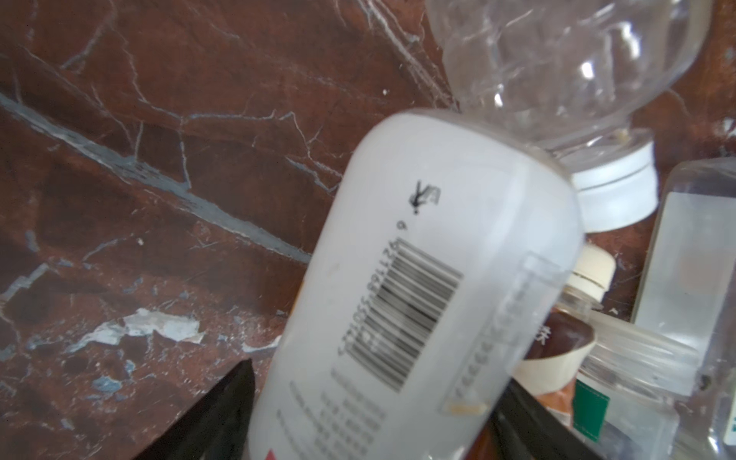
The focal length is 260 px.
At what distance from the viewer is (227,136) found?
0.104m

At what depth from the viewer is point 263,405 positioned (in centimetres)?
7.2

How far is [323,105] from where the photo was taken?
0.106 m

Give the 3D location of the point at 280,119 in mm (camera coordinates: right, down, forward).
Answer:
(-35, -42, 106)

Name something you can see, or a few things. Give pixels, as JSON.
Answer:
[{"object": "white-labelled bottle", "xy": [418, 298]}]

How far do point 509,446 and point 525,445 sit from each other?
0.012 metres

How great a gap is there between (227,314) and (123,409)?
65 mm

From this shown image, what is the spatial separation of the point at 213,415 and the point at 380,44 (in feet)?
0.432

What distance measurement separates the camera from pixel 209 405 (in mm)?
71

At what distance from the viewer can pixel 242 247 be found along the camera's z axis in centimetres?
11.2

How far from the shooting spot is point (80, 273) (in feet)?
0.351

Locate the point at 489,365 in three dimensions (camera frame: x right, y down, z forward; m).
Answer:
(0.028, 0.029, 0.059)

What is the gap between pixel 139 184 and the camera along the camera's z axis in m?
0.104

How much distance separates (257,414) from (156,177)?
0.093 m

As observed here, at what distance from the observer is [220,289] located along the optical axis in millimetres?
115
